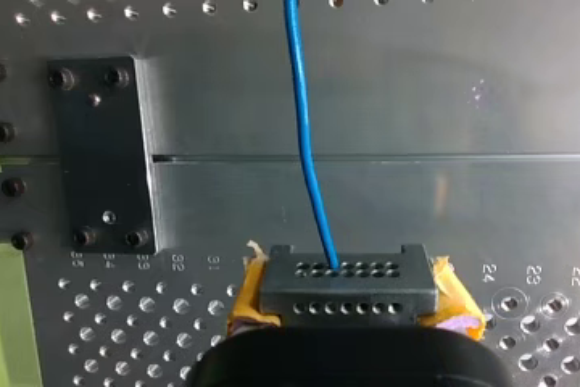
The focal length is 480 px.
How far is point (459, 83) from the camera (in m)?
0.217
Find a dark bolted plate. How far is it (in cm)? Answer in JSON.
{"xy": [100, 152], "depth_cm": 24.8}
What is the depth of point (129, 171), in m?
0.248
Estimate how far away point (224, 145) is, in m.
0.241
